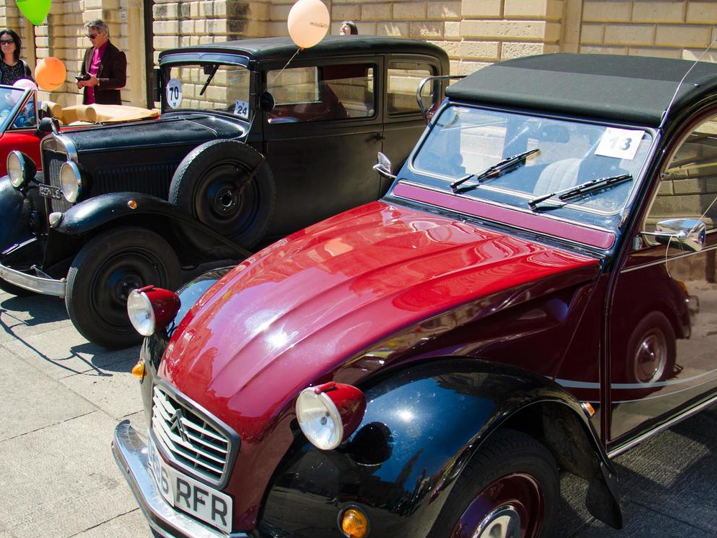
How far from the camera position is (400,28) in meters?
14.4

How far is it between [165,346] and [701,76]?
264 centimetres

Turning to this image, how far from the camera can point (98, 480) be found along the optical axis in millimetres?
3823

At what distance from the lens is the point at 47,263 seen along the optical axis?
5.79 meters

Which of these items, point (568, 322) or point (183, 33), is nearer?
point (568, 322)

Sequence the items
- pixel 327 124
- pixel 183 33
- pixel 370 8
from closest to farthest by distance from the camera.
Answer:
pixel 327 124 < pixel 370 8 < pixel 183 33

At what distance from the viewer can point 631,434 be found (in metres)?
3.44

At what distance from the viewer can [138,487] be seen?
2.91m

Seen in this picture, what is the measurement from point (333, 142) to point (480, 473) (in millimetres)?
4460

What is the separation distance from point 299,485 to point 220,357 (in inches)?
23.9

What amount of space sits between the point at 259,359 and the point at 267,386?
14cm

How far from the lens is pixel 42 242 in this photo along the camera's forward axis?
6.12 m

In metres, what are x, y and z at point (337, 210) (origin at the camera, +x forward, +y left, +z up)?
(6.90, 0.19, 0.52)

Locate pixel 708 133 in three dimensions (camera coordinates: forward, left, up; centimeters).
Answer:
(353, -157, 61)

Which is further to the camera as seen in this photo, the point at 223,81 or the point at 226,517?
the point at 223,81

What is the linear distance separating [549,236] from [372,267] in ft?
2.61

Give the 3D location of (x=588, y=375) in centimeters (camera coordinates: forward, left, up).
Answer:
(316, -94, -43)

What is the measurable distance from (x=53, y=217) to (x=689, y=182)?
4218 mm

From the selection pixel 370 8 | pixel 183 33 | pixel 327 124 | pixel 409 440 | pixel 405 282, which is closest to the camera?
pixel 409 440

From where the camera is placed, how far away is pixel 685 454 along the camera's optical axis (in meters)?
4.11

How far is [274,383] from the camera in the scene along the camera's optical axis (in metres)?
2.68

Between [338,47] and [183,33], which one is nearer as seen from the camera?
[338,47]

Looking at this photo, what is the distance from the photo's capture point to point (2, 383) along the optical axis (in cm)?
494
